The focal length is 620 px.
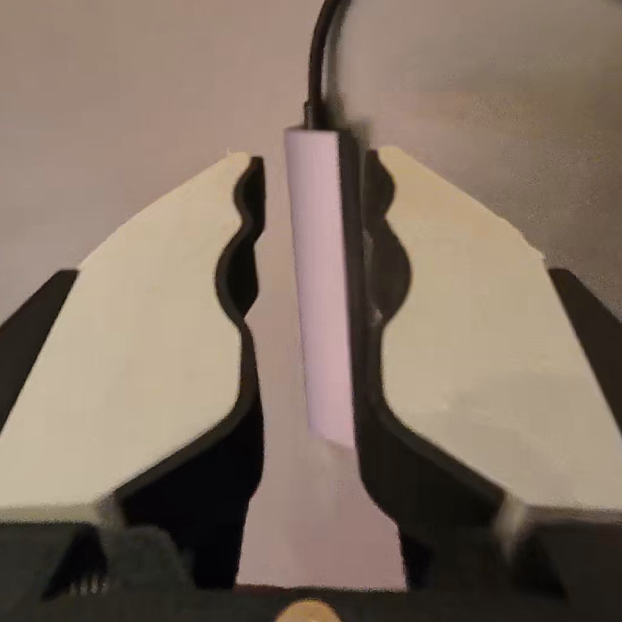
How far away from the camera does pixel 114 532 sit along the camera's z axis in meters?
0.066

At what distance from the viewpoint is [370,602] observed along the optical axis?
56 millimetres

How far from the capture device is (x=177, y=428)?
7.3 centimetres

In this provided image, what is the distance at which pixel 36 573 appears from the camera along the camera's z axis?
0.204 feet

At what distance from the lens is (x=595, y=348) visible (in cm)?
8.1

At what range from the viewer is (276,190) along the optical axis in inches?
7.78
